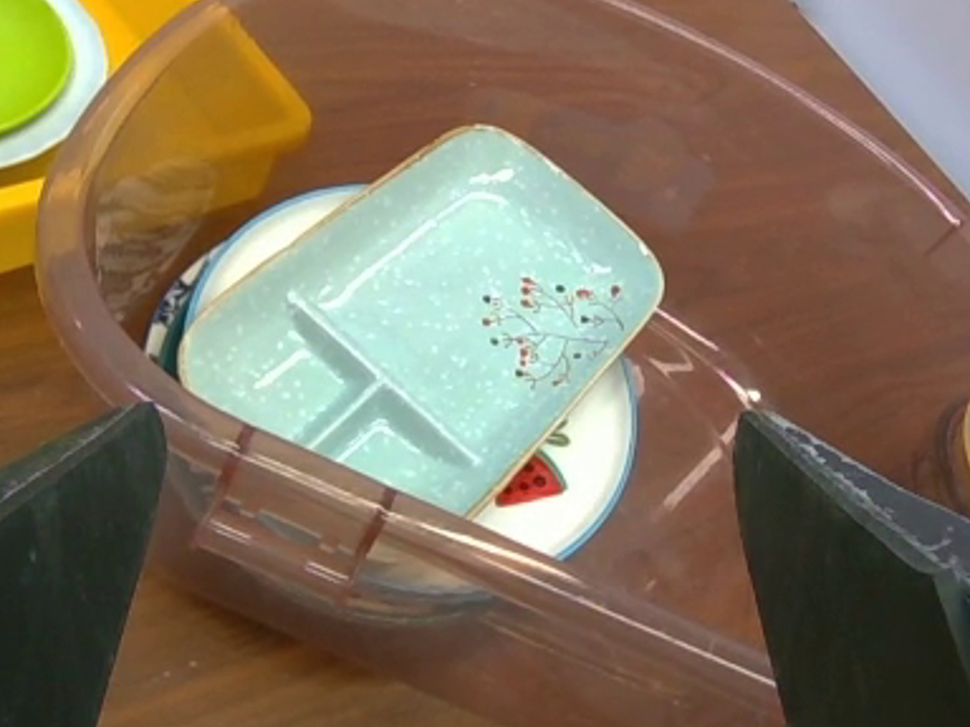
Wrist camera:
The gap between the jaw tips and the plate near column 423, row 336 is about 0.292 meters.
